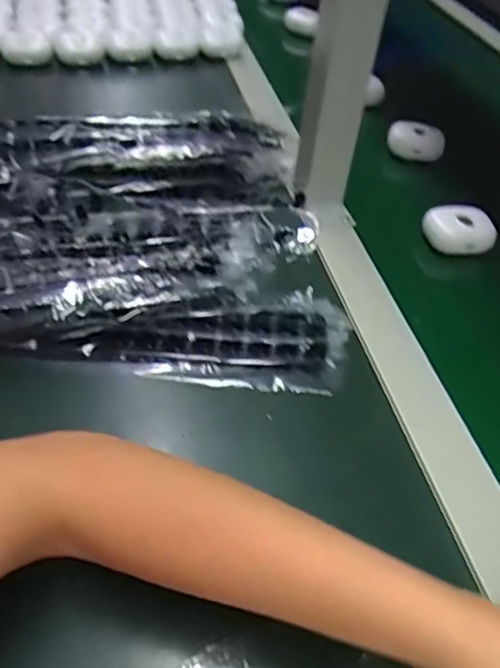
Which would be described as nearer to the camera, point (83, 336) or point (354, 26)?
point (83, 336)

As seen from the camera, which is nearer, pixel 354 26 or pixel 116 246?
pixel 116 246

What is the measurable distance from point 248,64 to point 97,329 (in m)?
0.596

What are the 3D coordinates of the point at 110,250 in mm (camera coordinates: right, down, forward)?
(-94, -56, 404)

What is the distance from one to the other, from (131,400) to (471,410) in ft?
2.263

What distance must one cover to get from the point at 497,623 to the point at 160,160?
0.451 m

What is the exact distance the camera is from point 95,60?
2.442 ft

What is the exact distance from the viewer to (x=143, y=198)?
528 millimetres

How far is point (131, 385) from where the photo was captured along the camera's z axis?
401 mm

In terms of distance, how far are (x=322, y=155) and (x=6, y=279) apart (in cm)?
28.3

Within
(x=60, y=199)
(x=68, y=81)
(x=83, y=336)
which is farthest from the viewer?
(x=68, y=81)

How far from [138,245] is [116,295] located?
0.039 metres

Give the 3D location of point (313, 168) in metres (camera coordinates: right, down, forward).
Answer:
(0.055, -0.145, 0.522)

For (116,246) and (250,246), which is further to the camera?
(250,246)

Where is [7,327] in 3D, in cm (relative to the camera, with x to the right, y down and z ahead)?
(-15.1, -0.4, 37.3)

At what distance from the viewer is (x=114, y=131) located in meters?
0.520

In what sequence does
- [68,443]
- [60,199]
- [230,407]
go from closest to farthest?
[68,443]
[230,407]
[60,199]

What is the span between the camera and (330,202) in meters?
0.542

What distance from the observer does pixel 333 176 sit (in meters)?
0.529

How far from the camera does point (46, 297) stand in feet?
1.258

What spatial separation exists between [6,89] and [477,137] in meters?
0.705

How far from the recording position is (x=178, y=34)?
2.755 ft

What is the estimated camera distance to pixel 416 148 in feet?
2.087
